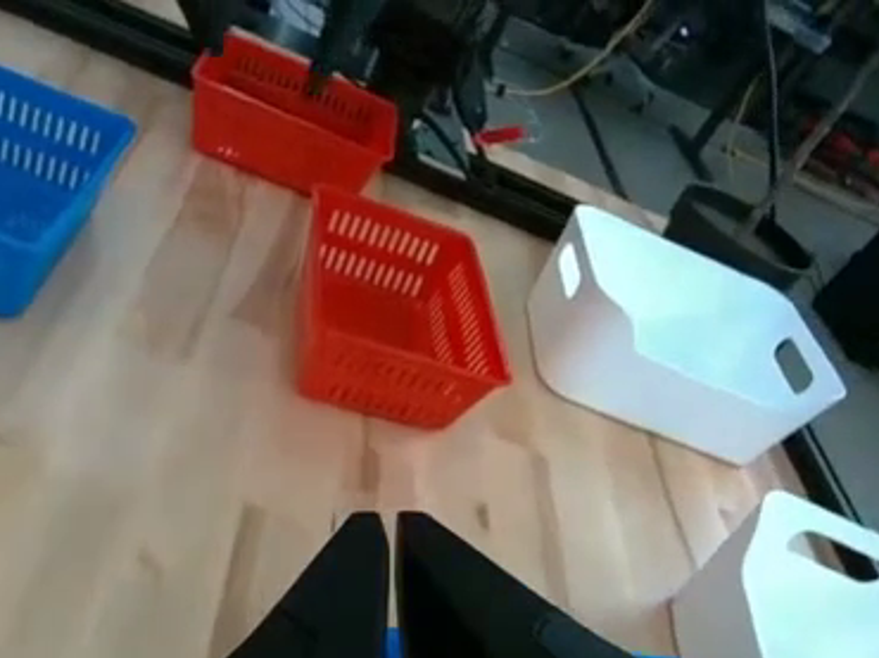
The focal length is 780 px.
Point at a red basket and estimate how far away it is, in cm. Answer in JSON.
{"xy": [402, 359], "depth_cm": 40.6}
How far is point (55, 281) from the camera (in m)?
0.42
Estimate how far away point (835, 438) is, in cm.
269.0
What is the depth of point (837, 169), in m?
4.74
